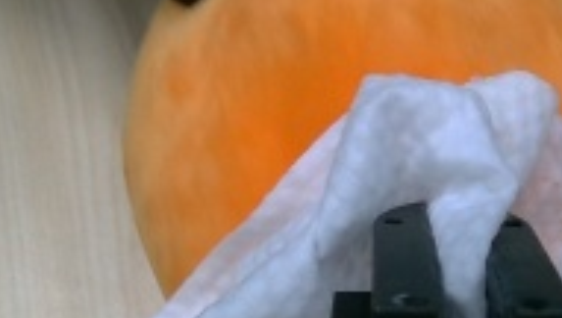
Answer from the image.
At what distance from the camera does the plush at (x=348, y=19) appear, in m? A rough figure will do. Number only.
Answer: 0.13
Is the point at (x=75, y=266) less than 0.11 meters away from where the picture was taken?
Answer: No.
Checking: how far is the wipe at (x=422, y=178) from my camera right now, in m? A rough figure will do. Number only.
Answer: 0.09
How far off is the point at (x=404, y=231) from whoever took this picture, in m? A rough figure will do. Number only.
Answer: 0.09
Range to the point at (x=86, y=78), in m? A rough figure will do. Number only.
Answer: 0.26
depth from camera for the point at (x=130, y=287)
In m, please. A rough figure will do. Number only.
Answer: 0.20
